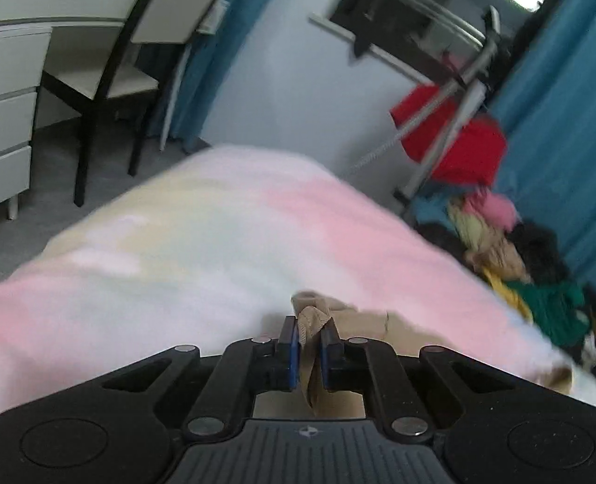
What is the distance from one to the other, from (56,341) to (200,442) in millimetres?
129

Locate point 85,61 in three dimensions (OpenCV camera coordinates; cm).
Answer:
(-71.1, -59.5, 88.4)

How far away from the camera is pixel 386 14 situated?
1.214m

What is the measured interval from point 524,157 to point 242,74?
1208mm

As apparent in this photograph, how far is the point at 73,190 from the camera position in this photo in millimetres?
1021

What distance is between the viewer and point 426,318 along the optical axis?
0.287 metres

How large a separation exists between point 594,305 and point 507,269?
33.26 inches

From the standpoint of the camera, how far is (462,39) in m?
1.157

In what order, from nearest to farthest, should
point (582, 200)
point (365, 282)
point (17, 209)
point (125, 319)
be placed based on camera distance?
1. point (125, 319)
2. point (365, 282)
3. point (17, 209)
4. point (582, 200)

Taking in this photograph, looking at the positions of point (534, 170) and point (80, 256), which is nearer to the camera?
point (80, 256)

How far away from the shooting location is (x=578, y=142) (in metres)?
0.987

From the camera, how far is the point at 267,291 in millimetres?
223

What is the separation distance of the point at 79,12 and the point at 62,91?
0.271m

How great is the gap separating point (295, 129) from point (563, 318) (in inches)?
49.45

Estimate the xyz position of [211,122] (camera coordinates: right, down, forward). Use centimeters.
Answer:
(-40.0, -55.2, 151.1)

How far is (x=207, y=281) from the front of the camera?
0.687 ft

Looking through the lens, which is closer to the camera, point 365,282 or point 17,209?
point 365,282

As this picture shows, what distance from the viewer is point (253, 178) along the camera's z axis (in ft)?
1.041

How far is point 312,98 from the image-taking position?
4.399 ft

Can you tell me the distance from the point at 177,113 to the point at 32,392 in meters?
1.534

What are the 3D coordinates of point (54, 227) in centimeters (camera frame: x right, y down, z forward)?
(-74.7, -4.3, 88.0)

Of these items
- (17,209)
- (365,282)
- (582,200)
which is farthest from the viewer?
(582,200)

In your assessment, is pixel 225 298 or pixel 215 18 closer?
pixel 225 298
